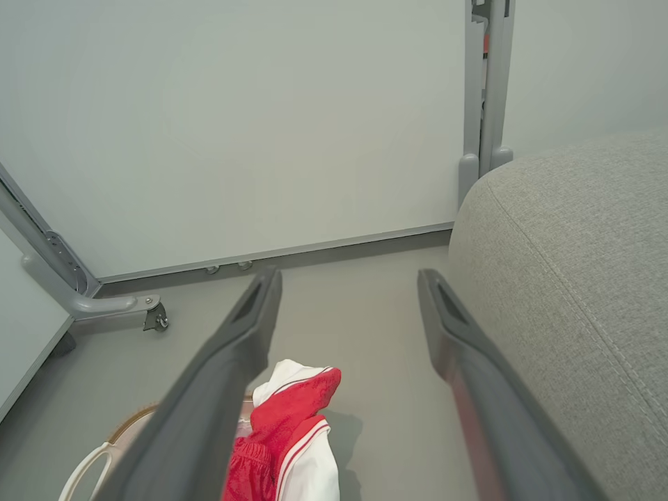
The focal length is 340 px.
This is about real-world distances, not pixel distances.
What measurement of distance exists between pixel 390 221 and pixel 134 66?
0.574m

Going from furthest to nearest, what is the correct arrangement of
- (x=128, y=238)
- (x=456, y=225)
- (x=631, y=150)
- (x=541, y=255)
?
(x=128, y=238)
(x=456, y=225)
(x=631, y=150)
(x=541, y=255)

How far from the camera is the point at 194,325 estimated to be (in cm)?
79.1

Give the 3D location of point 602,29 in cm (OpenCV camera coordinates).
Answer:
(45.4, -37.3, 54.8)

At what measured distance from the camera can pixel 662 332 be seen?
208 mm

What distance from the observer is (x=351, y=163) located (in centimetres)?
69.5

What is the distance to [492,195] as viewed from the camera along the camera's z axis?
1.310ft

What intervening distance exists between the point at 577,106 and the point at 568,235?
0.487m

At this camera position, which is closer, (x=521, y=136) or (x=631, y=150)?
(x=631, y=150)

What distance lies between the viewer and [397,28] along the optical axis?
1.823ft

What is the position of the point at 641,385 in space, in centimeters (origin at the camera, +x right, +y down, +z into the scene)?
(18.8, 8.3, 20.0)

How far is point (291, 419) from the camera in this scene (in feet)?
1.276

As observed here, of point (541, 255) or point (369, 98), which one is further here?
point (369, 98)

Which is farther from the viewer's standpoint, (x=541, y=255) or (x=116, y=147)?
(x=116, y=147)

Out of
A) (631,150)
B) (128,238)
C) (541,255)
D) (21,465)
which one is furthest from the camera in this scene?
(128,238)

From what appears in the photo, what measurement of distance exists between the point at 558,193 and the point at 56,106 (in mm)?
829

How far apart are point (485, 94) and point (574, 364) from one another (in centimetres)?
54.3

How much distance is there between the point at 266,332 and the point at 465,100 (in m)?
0.662

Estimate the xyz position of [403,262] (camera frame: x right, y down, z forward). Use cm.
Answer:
(16.6, 2.9, 81.7)

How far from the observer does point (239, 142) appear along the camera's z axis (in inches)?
26.40

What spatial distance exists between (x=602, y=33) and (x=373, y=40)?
38.9cm

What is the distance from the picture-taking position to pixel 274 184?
722 millimetres

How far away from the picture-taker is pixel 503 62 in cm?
58.6
